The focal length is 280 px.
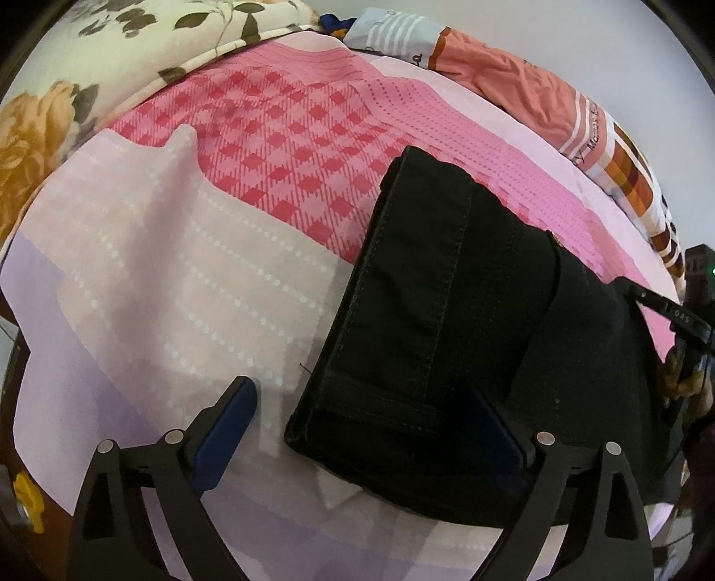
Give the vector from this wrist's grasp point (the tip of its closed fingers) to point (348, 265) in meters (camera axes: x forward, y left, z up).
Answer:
(0.018, 0.005, 0.055)

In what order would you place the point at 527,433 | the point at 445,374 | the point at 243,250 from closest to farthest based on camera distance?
the point at 527,433, the point at 445,374, the point at 243,250

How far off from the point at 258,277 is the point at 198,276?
3.3 centimetres

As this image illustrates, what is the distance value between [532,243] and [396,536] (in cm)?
16.1

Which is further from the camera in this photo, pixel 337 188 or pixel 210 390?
pixel 337 188

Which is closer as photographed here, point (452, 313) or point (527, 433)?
point (527, 433)

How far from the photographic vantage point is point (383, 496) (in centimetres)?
9.9

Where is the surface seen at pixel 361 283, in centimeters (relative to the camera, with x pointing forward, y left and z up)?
(9.5, -0.1, 0.7)

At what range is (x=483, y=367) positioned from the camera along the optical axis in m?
0.10

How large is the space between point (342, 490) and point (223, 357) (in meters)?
0.08

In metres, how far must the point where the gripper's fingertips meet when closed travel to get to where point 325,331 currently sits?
0.03

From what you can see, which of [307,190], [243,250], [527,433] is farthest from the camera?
[307,190]

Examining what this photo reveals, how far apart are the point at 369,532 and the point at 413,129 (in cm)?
31.0

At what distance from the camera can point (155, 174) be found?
104mm

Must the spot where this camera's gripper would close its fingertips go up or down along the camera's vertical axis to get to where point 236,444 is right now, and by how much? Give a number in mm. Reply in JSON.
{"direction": "down", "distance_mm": 19}

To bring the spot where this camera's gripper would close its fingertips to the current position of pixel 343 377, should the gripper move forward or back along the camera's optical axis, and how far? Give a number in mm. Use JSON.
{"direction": "back", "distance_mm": 45}

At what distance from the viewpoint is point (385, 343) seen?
3.57 inches

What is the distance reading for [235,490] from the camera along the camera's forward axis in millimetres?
91

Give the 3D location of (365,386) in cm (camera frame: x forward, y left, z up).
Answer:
(8.6, -0.2, -2.7)

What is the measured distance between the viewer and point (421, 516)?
0.329 ft

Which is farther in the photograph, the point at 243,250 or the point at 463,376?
the point at 243,250

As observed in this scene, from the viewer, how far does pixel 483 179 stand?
0.22 meters

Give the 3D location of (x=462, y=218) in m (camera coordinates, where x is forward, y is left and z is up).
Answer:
(0.108, -0.045, 0.036)

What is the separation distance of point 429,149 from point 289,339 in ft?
0.68

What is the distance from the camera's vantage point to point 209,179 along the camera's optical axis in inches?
5.96

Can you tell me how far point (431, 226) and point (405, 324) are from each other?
41 millimetres

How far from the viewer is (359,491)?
0.10 m
